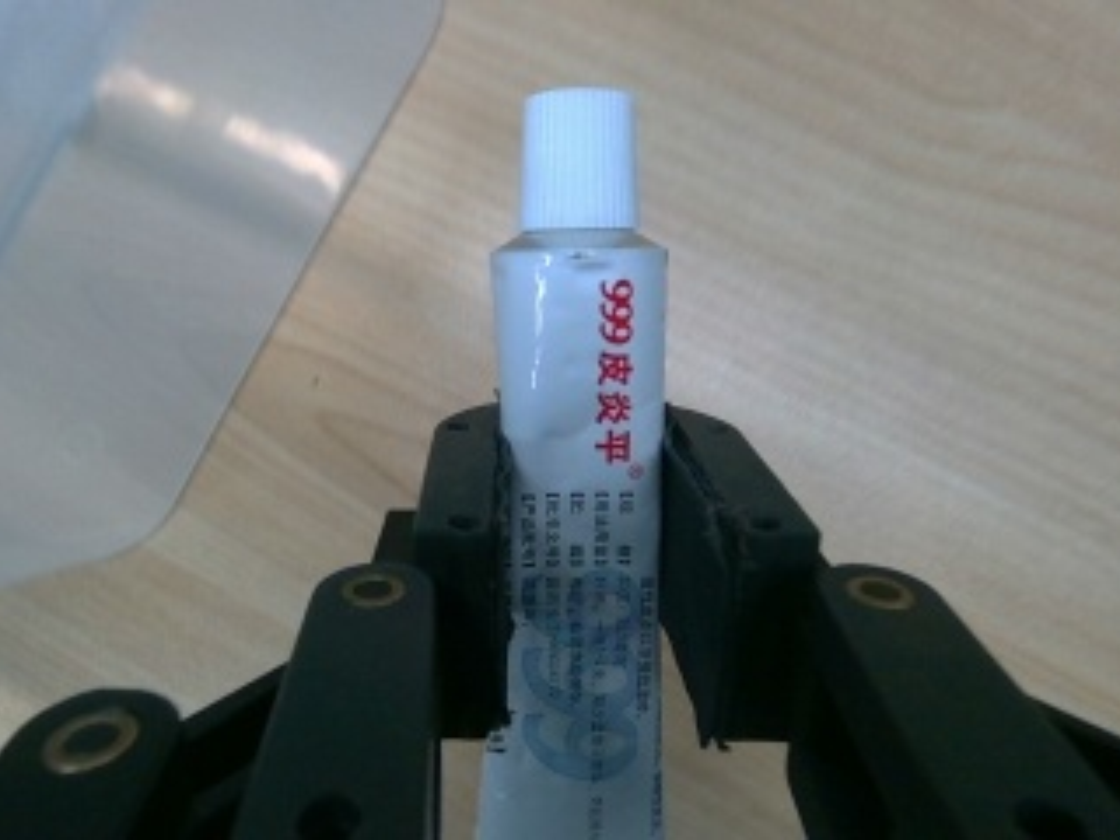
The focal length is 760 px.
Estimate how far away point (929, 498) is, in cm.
16.4
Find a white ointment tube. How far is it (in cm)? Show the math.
Pixel: (575, 456)
Endpoints: (504, 463), (658, 464)
Size in the image = √((658 − 504)² + (464 − 463)²) = 154 px
Physical size ≈ 1.9 cm
Depth = focal length × physical size ÷ size in the image = 760 × 1.9 ÷ 154 = 9.4 cm
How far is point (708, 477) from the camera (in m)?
0.085
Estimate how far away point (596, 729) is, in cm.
9.2
